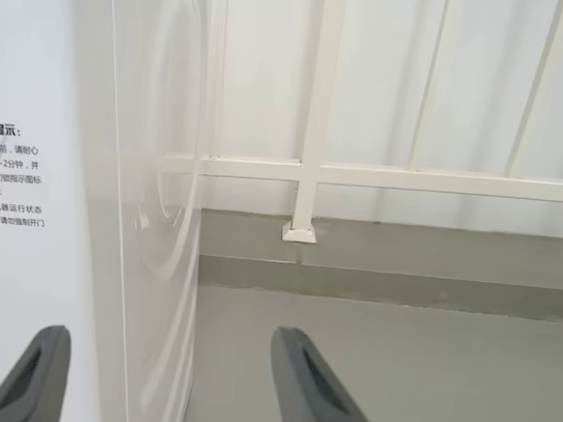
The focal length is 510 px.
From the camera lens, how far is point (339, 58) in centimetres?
120.6

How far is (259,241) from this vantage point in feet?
4.056

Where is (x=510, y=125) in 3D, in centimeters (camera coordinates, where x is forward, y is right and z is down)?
(125.4, 47.1, -17.0)

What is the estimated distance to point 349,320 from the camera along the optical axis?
109.0 cm

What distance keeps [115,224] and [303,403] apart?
0.209 m

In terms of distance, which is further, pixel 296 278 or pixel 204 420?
pixel 296 278

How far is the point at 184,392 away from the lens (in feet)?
2.231

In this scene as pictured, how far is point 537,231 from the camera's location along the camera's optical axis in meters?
1.412

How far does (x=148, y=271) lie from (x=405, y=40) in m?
0.980

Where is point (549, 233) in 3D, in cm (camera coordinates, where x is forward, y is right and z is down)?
(141.4, 63.6, 6.6)

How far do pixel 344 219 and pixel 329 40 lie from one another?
0.462m

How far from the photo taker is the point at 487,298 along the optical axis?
1172 mm

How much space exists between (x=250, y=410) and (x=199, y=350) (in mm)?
171

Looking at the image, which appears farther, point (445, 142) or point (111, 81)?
point (445, 142)

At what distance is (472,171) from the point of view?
1.284m

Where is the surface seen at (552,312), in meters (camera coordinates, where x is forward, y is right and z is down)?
(1.179, 0.551, 0.218)

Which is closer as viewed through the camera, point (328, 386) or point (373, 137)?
point (328, 386)

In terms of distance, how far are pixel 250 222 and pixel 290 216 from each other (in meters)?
0.102

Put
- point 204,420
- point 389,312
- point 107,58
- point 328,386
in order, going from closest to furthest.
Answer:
point 328,386 < point 107,58 < point 204,420 < point 389,312

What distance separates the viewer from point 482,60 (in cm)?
121.2

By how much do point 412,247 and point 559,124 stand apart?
1.235 feet

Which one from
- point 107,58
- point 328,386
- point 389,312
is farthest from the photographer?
point 389,312

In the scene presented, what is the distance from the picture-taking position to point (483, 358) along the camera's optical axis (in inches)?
40.20
